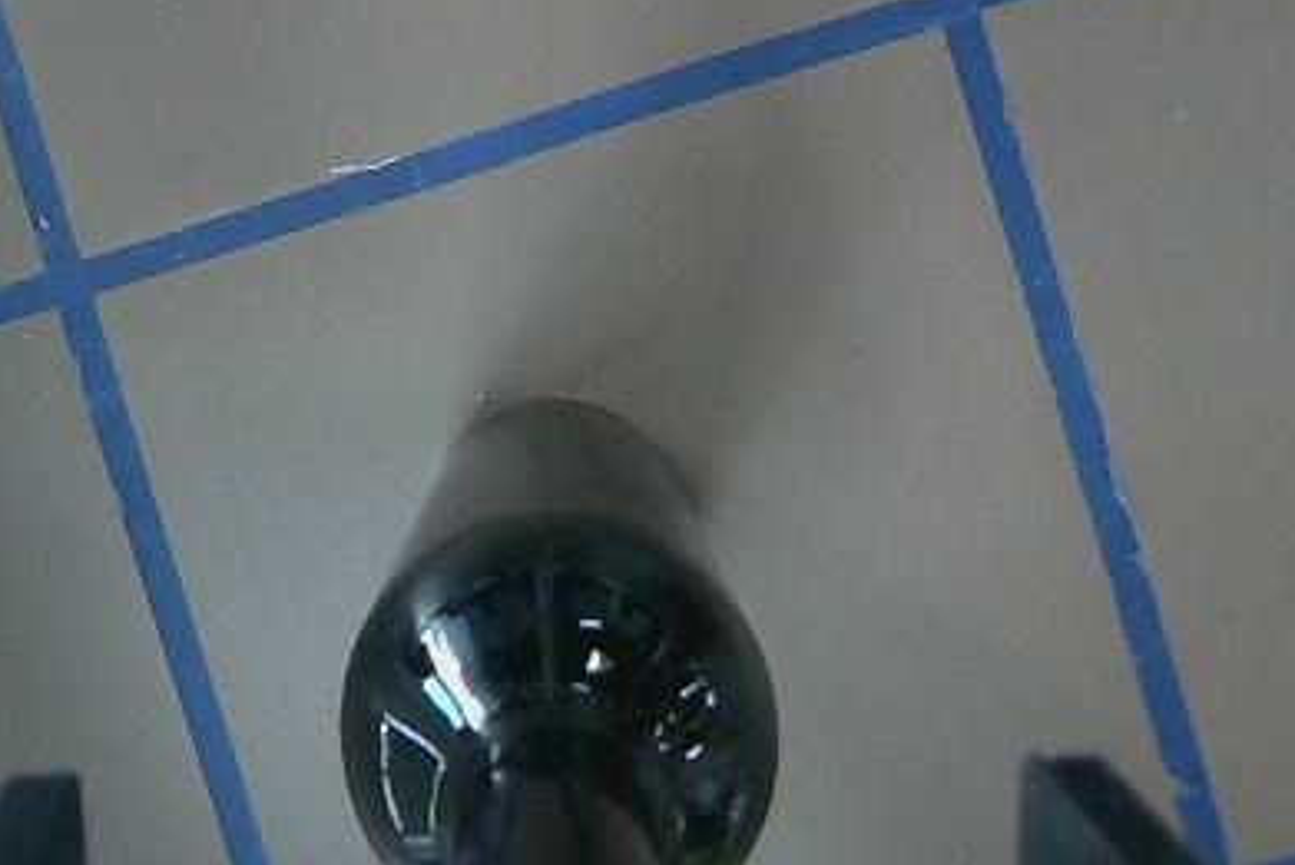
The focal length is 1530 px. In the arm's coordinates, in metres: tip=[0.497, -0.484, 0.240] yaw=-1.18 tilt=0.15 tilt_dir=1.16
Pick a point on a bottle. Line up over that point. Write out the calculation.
Bottle: pixel (558, 704)
Where the gripper would land: (560, 614)
Offset right in the picture: about -0.001 m
Offset up in the picture: about -0.013 m
Picture right, in the arm's axes = (cos(yaw), sin(yaw)) = (cos(-1.18), sin(-1.18)) = (0.381, -0.925)
Picture up, in the arm's axes = (-sin(yaw), cos(yaw)) = (0.925, 0.381)
Move = offset right * picture right + offset up * picture up = -0.001 * (0.381, -0.925) + (-0.013) * (0.925, 0.381) = (-0.012, -0.004) m
Goal = tip + move = (0.497, -0.484) + (-0.012, -0.004) = (0.485, -0.488) m
Distance to move = sqrt((-0.012)^2 + (-0.004)^2) = 0.013 m
Lined up to begin with (within 0.02 m)? 0.013 < 0.02, so yes
